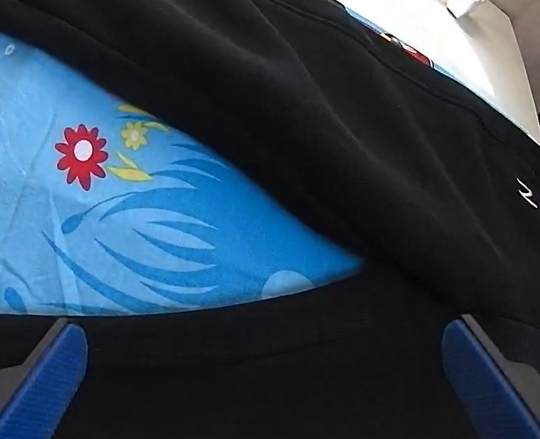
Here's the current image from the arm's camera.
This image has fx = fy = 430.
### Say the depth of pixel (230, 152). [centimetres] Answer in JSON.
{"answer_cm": 27.0}

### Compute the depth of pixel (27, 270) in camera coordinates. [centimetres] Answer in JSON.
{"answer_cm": 20.2}

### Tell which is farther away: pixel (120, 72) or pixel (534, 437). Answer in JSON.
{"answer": "pixel (120, 72)"}

